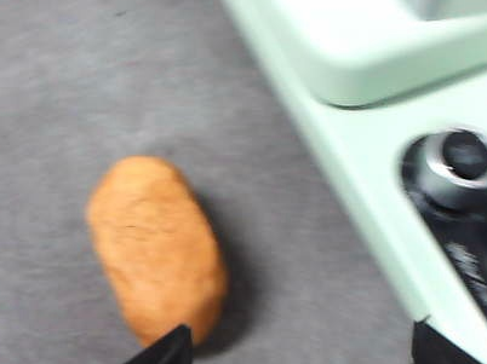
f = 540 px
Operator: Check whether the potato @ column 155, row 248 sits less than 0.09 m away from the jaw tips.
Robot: No
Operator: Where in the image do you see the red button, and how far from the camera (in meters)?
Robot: I can't spot any red button.
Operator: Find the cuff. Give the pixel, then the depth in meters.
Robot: I don't see a cuff.
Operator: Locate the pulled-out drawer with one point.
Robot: I don't see any pulled-out drawer in this image.
